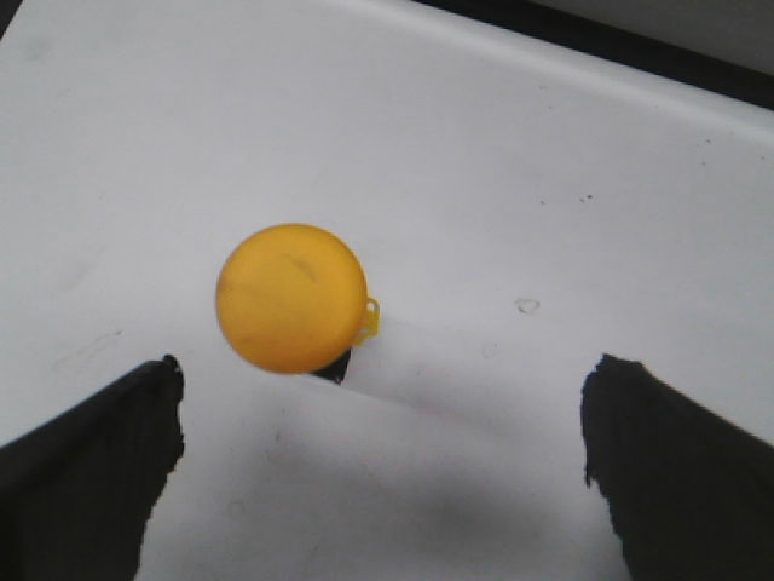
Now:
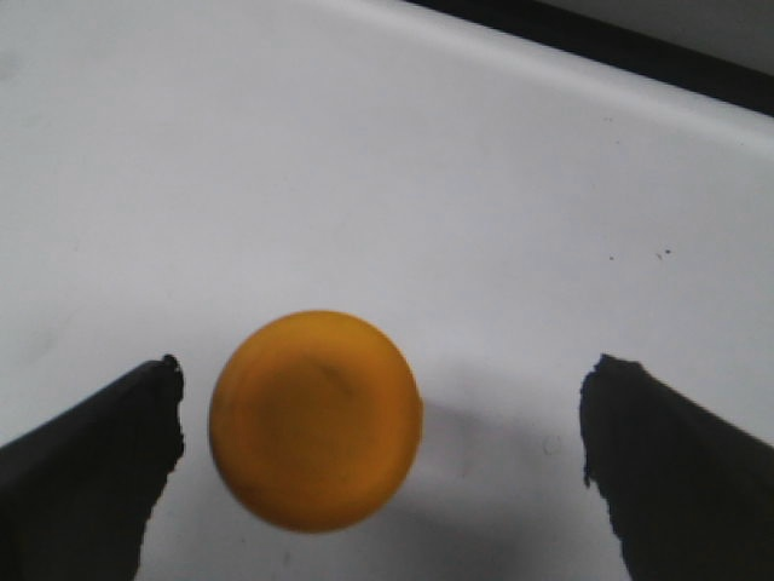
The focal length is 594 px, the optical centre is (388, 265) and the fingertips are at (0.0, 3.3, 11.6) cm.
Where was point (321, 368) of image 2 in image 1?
[293, 260]
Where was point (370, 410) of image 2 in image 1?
[330, 290]
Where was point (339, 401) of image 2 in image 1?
[307, 284]
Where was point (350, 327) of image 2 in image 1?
[314, 233]
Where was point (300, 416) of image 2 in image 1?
[280, 294]
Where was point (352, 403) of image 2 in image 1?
[316, 285]
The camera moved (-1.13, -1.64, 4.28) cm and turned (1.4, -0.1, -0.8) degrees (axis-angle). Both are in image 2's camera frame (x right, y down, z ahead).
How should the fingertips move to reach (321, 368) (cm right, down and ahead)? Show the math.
Same point in image 1: (293, 260)
Lens distortion: small
With the camera's turn undone = (293, 260) rotated by (-1.4, 0.1, 0.8) degrees = (294, 273)
Disparity in y = 273 - 368 = -95 px
Pixels from centre = 273 - 265 = 8 px
Depth = (focal length × move down - pixels from centre × move ahead) / disparity = (594 × (-1.64) - 8 × 4.28) / (-95) = (-974.16 - 34.24) / (-95) = -1008.4 / (-95) = 10.6 cm
Right of the camera = (x - centre x) × depth / focal length = (321 - 388) × 10.6 / 594 = -1.2 cm
Down from the camera = (y - centre y) × depth / focal length = (368 - 265) × 10.6 / 594 = 1.8 cm
From the fingertips = (right, down, depth) - fingertips = (-1.2, 1.8, 10.6) - (0.0, 3.3, 11.6) = (-1.2, -1.5, -1.0) cm
Between the fingers? maybe
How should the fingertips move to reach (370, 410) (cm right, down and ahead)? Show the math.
Same point in image 1: (330, 290)
Lens distortion: small
With the camera's turn undone = (330, 290) rotated by (-1.4, 0.1, 0.8) degrees = (331, 304)
Disparity in y = 304 - 410 = -106 px
Pixels from centre = 304 - 265 = 39 px
Depth = (focal length × move down - pixels from centre × move ahead) / disparity = (594 × (-1.64) - 39 × 4.28) / (-106) = (-974.16 - 166.92) / (-106) = -1141.08 / (-106) = 10.8 cm
Right of the camera = (x - centre x) × depth / focal length = (370 - 388) × 10.8 / 594 = -0.3 cm
Down from the camera = (y - centre y) × depth / focal length = (410 - 265) × 10.8 / 594 = 2.6 cm
From the fingertips = (right, down, depth) - fingertips = (-0.3, 2.6, 10.8) - (0.0, 3.3, 11.6) = (-0.3, -0.7, -0.8) cm
Between the fingers? yes
